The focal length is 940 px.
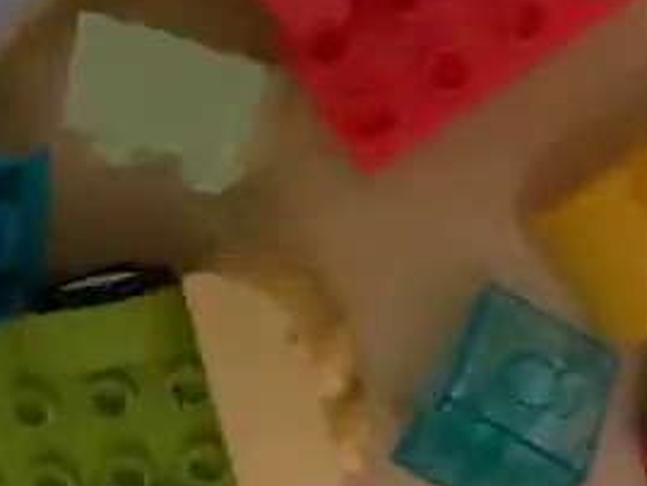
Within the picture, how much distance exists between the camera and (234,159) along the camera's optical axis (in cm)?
17.1

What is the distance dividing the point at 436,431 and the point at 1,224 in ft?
0.31

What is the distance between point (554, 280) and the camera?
0.637 ft

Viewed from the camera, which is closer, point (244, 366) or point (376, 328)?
point (244, 366)

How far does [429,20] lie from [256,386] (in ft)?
0.25

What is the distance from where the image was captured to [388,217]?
0.20m

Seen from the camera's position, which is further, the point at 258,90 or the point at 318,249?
the point at 318,249

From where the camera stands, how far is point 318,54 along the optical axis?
0.18m

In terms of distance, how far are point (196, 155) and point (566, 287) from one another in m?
0.08

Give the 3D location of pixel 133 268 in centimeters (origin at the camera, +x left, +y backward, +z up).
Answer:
(3.8, -19.2, -0.5)

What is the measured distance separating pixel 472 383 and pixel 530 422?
0.050 ft

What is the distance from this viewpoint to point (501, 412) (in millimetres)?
191

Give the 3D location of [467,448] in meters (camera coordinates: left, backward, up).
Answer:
(-0.030, -0.192, -0.043)

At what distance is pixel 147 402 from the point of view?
0.607 ft

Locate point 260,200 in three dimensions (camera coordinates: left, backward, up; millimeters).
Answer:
(13, -200, 8)

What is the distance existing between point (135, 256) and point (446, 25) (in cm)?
8.0

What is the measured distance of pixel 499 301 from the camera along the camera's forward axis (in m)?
0.19

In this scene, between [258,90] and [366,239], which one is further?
[366,239]

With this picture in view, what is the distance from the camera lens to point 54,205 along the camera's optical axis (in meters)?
0.20

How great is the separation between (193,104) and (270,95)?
1.5cm

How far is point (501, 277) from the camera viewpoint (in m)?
0.20
